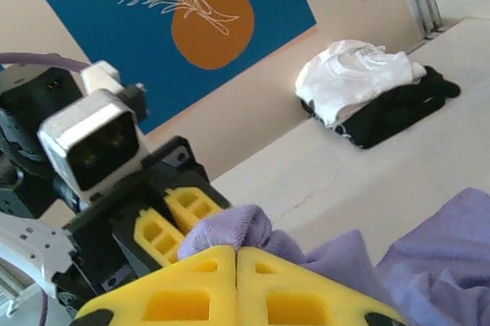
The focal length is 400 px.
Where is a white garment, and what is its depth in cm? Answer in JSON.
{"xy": [354, 71], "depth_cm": 70.8}
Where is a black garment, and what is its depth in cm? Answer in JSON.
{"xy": [403, 105], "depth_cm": 61.4}
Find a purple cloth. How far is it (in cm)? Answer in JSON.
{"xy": [472, 278], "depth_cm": 35.3}
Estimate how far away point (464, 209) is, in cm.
44.4
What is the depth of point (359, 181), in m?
0.571
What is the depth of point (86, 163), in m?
0.207
